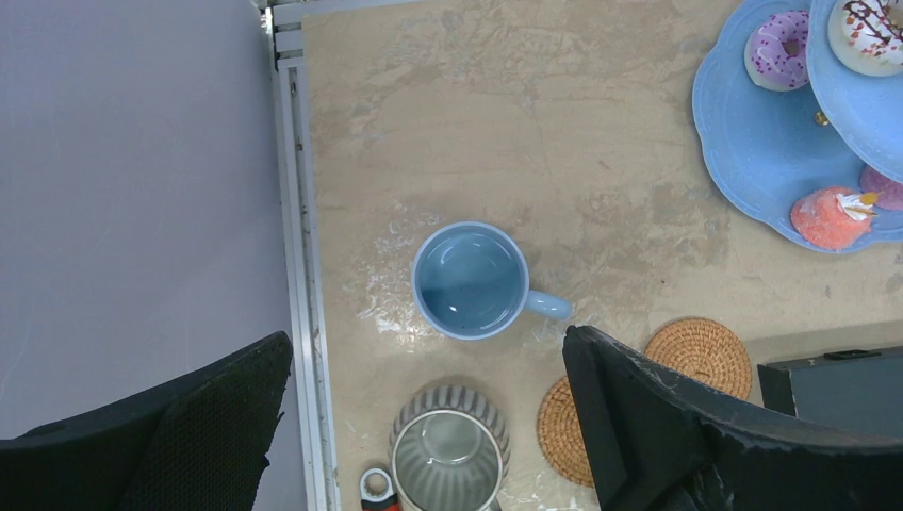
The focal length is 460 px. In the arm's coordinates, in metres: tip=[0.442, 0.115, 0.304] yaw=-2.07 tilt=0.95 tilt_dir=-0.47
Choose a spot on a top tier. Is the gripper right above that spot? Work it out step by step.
Top tier: at (860, 100)
Where the gripper would land: (461, 323)
Offset right in the picture ≈ 0.295 m
Offset up in the picture ≈ 0.163 m
Picture right, in the arm's axes = (cos(yaw), sin(yaw)) = (cos(-2.07), sin(-2.07)) = (-0.479, -0.878)
Picture up, in the arm's axes = (-sin(yaw), cos(yaw)) = (0.878, -0.479)
Move = offset right × picture right + offset up × picture up = 0.295 × (-0.479, -0.878) + 0.163 × (0.878, -0.479) = (0.002, -0.337) m
Goal = tip + move = (0.442, 0.115) + (0.002, -0.337) = (0.444, -0.222) m
Distance to move = √(0.002² + (-0.337)²) = 0.337 m
Lined up (within 0.02 m)? 0.337 ≥ 0.02, so no
